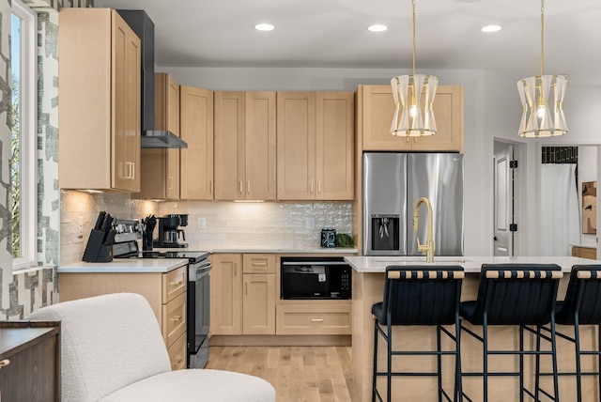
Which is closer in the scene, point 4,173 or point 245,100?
point 4,173

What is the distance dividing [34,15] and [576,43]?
423 cm

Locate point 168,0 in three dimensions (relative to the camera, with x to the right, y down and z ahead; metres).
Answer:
(-0.92, -1.40, 3.88)

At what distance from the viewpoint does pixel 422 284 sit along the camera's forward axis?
9.51ft

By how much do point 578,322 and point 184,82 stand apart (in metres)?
4.21

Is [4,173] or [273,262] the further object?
[273,262]

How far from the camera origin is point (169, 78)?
500cm

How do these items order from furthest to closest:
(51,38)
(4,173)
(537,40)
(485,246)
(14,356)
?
(485,246), (537,40), (51,38), (4,173), (14,356)

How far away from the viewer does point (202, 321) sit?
432 centimetres

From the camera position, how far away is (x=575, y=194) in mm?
7895

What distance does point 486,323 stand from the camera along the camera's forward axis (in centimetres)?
294

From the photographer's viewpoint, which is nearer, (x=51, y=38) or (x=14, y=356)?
(x=14, y=356)

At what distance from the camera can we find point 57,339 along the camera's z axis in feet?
6.22

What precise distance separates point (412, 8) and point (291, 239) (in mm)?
2650

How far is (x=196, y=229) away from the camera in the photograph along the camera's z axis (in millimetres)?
5746

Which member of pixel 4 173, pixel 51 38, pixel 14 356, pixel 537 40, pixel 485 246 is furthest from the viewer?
pixel 485 246

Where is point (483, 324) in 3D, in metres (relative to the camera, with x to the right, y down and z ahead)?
(0.96, 0.65, 2.94)

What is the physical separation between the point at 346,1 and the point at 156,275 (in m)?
2.27

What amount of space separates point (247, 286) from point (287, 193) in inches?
38.2

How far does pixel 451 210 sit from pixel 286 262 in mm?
1572

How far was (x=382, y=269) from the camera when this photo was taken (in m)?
3.11

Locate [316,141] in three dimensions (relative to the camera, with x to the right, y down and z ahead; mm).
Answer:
(159, -578, 5387)

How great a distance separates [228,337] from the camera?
5242 mm
